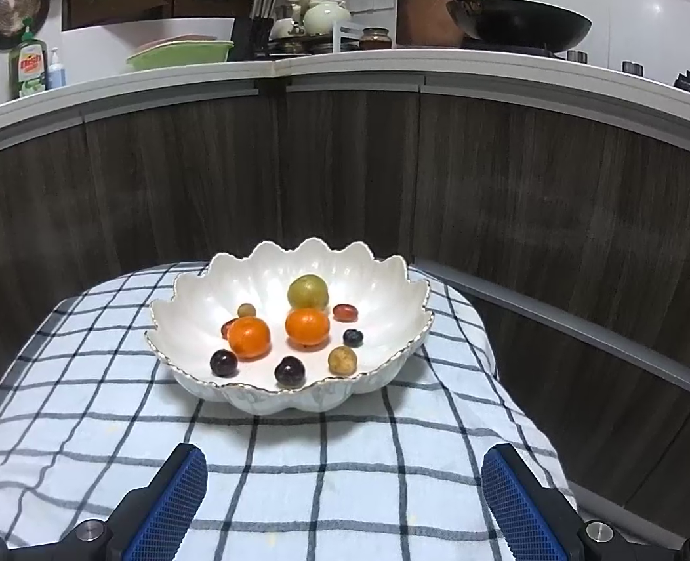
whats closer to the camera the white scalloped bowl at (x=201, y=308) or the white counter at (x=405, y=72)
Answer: The white scalloped bowl
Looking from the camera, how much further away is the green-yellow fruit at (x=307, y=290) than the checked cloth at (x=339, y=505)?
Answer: ~19.7 cm
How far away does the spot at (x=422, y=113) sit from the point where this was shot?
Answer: ~64.4 cm
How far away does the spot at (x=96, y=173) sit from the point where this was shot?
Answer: ~62.0 cm
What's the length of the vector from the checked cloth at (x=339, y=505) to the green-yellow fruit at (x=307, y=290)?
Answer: ~24.8 cm
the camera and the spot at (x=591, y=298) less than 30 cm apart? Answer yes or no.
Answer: No
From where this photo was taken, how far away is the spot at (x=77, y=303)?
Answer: ~51.1 cm
